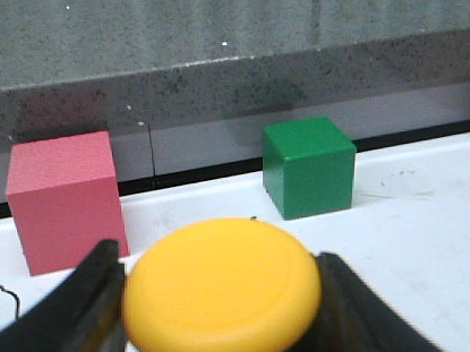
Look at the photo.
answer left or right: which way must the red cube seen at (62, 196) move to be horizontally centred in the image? Right
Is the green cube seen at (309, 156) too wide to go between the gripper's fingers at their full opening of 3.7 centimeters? Yep
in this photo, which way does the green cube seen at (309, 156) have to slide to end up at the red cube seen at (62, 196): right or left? Left
